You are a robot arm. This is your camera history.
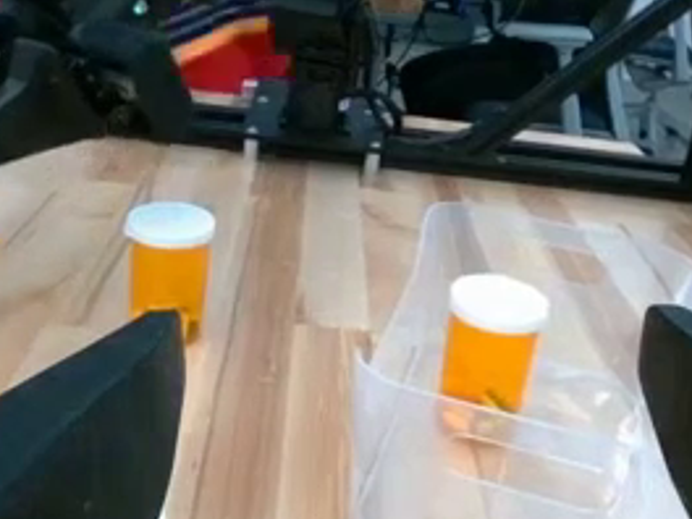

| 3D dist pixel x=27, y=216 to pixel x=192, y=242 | 0.207 m. |
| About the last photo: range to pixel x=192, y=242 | 0.441 m. |
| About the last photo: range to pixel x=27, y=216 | 0.590 m. |
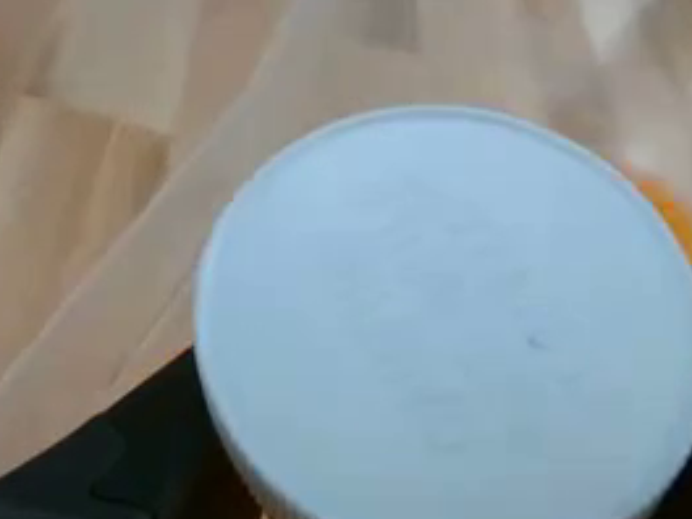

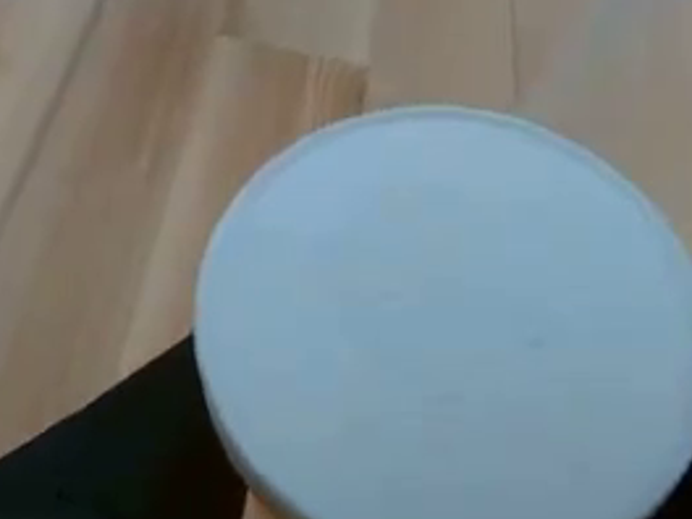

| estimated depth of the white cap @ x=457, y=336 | 0.074 m. |
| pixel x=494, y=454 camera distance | 0.069 m. |
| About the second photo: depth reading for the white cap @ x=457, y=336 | 0.072 m. |
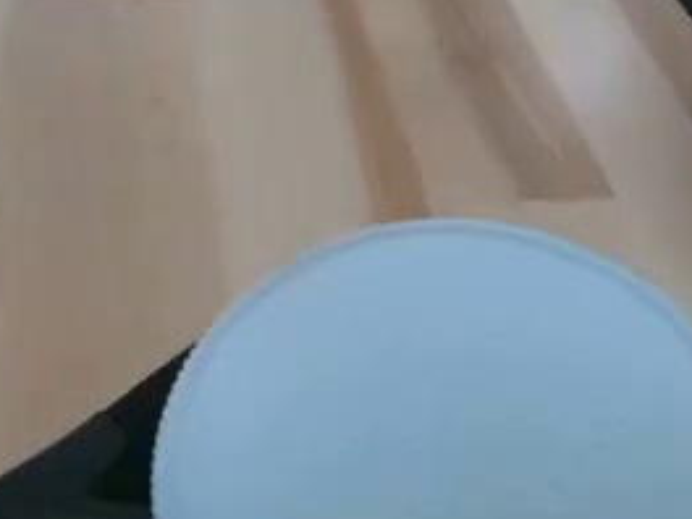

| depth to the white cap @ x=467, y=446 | 0.061 m. |
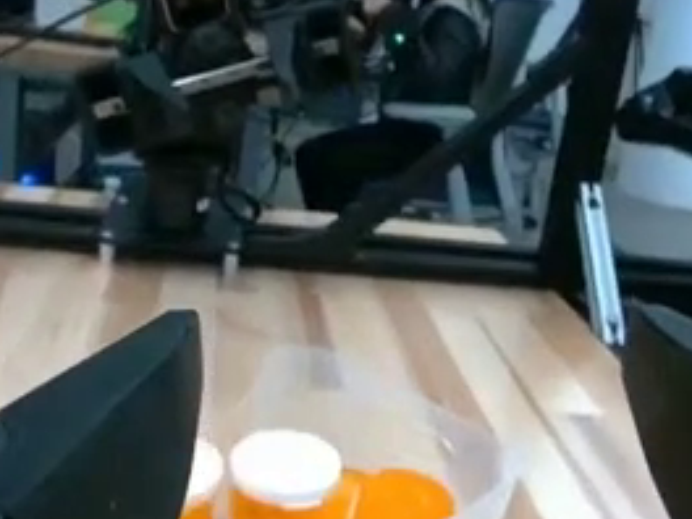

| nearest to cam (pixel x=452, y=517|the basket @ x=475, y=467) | Pixel x=452, y=517. |
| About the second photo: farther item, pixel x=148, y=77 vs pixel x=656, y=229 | Pixel x=148, y=77. |
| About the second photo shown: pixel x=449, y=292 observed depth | 0.074 m. |
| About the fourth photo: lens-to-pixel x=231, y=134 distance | 0.192 m. |
